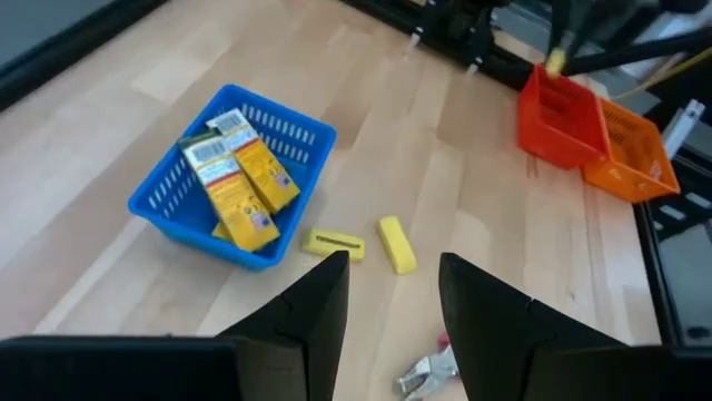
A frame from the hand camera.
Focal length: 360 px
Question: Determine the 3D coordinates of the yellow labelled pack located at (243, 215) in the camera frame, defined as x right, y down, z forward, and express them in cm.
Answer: -9.4, 0.9, 29.1

